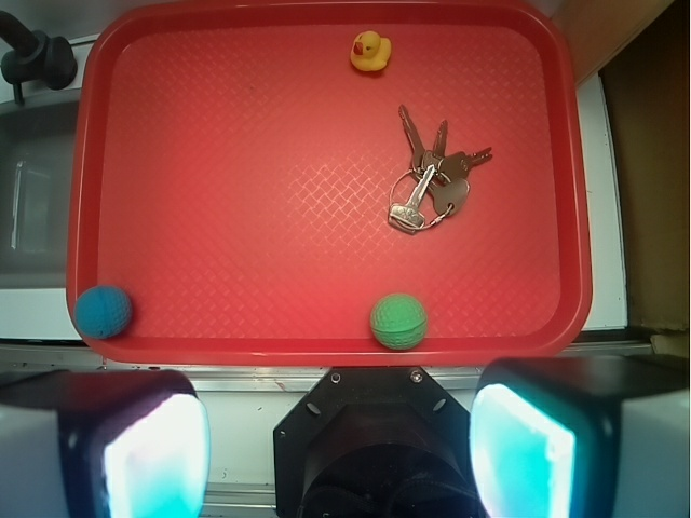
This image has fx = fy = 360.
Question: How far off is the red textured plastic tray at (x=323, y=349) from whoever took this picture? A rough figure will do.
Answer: 27 centimetres

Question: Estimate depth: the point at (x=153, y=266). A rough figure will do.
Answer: 29 centimetres

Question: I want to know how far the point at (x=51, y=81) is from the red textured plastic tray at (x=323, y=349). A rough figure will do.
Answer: 35 centimetres

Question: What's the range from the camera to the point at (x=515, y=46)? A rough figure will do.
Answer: 30 centimetres

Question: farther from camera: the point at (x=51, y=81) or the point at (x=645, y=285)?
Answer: the point at (x=51, y=81)

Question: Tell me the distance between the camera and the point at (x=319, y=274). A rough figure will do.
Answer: 29 centimetres

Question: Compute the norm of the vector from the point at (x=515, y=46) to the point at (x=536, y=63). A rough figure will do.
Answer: 2 centimetres

